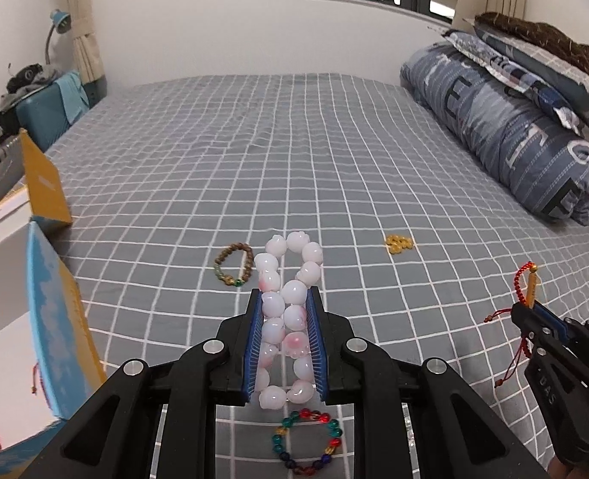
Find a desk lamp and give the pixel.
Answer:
[59,23]

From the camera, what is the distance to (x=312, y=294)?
113 millimetres

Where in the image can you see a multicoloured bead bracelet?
(306, 443)

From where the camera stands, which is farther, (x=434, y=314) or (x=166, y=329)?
(x=434, y=314)

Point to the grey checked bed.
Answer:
(286, 160)

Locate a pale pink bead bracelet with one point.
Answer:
(288,318)

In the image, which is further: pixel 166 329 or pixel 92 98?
pixel 92 98

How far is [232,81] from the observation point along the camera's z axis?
0.902m

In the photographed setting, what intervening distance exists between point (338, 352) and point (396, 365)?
0.018 metres

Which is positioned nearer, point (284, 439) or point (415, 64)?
point (284, 439)

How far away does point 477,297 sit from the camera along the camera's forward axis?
0.296 metres

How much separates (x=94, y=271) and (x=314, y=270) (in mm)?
337

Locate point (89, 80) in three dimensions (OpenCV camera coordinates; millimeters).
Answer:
(-920, -719, 744)

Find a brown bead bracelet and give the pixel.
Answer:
(233,264)

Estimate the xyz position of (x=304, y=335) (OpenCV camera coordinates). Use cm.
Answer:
(0.5, 4.2, 10.9)

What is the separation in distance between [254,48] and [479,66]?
2.876 feet

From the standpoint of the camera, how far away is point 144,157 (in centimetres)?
55.4

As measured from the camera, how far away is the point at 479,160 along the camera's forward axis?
648 millimetres

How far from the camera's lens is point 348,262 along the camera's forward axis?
0.339 metres

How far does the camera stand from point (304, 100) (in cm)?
82.0

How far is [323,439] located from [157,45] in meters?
1.361

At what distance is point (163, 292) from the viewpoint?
0.932 feet

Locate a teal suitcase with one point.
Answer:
(51, 113)
